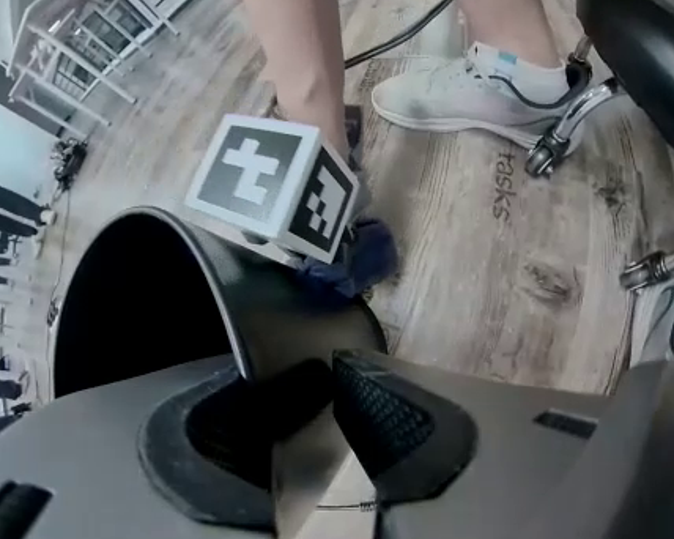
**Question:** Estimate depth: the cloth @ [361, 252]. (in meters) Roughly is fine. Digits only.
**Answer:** 0.27

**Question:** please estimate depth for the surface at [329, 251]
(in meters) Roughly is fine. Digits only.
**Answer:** 0.16

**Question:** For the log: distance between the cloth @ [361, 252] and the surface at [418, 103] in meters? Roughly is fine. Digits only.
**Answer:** 0.24

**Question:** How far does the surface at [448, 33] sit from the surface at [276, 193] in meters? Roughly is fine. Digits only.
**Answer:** 0.57

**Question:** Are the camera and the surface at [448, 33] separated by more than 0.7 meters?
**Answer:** No.

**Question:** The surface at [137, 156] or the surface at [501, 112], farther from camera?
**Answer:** surface at [137, 156]

